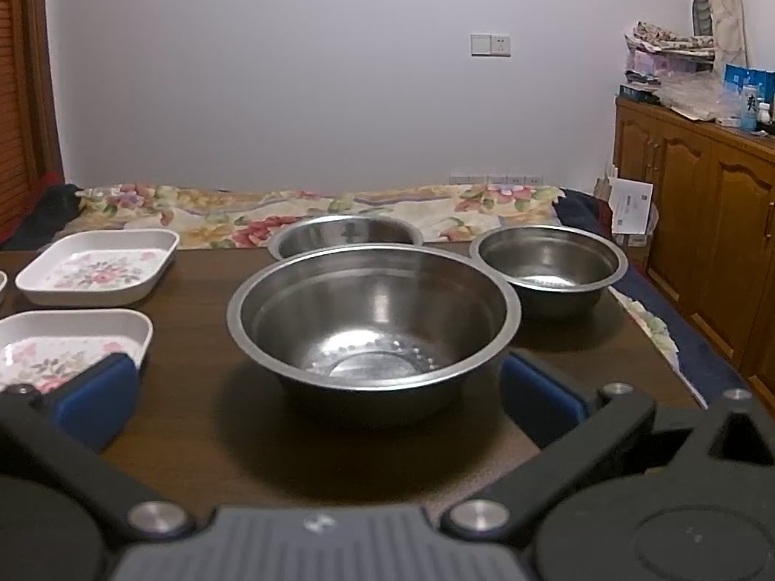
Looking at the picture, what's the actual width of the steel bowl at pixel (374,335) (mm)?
148
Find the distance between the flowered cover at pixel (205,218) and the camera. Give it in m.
1.463
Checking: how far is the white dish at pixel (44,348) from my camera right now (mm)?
374
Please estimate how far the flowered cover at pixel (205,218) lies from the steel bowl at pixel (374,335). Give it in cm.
114.3
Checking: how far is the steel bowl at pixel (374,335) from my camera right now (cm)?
38.0
